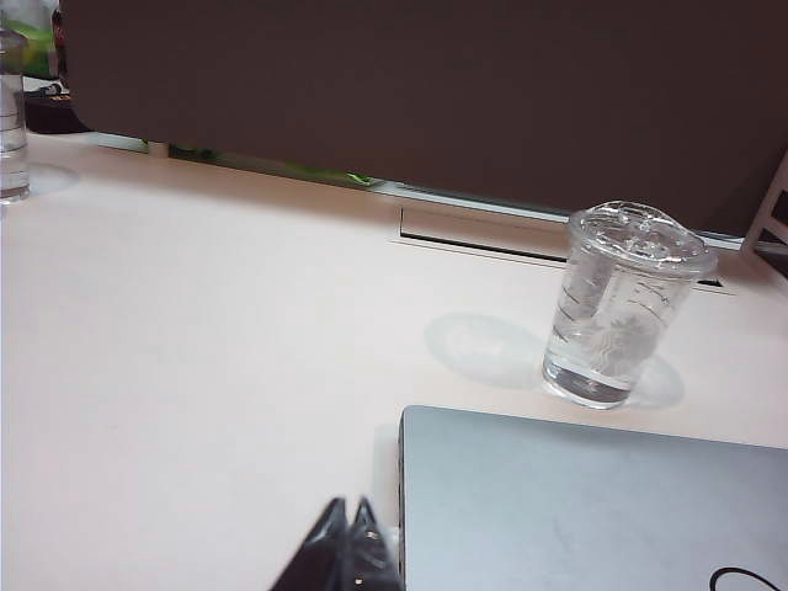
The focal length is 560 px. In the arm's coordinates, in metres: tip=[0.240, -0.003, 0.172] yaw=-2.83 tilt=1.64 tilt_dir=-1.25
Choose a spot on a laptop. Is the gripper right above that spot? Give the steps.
Laptop: pixel (590, 506)
Spot straight below the gripper: below the picture
Gap right in the picture ≈ 0.125 m
Gap up in the picture ≈ 0.150 m
Picture right, in the arm's axes = (cos(yaw), sin(yaw)) = (cos(-2.83), sin(-2.83)) = (-0.952, -0.307)
Picture up, in the arm's axes = (-sin(yaw), cos(yaw)) = (0.307, -0.952)
Move = gap right × picture right + gap up × picture up = 0.125 × (-0.952, -0.307) + 0.150 × (0.307, -0.952) = (-0.073, -0.181) m
Target = tip + move = (0.240, -0.003) + (-0.073, -0.181) = (0.167, -0.184) m
Distance to move = √((-0.073)² + (-0.181)²) = 0.195 m
Lined up (within 0.02 m)? 0.195 ≥ 0.02, so no
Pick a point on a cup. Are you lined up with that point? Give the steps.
Cup: pixel (621, 305)
Spot straight below the gripper: below the picture
Gap right in the picture ≈ 0.152 m
Gap up in the picture ≈ 0.246 m
Picture right, in the arm's axes = (cos(yaw), sin(yaw)) = (cos(-2.83), sin(-2.83)) = (-0.952, -0.307)
Picture up, in the arm's axes = (-sin(yaw), cos(yaw)) = (0.307, -0.952)
Move = gap right × picture right + gap up × picture up = 0.152 × (-0.952, -0.307) + 0.246 × (0.307, -0.952) = (-0.069, -0.281) m
Target = tip + move = (0.240, -0.003) + (-0.069, -0.281) = (0.171, -0.284) m
Distance to move = √((-0.069)² + (-0.281)²) = 0.289 m
Lined up (within 0.02 m)? 0.289 ≥ 0.02, so no
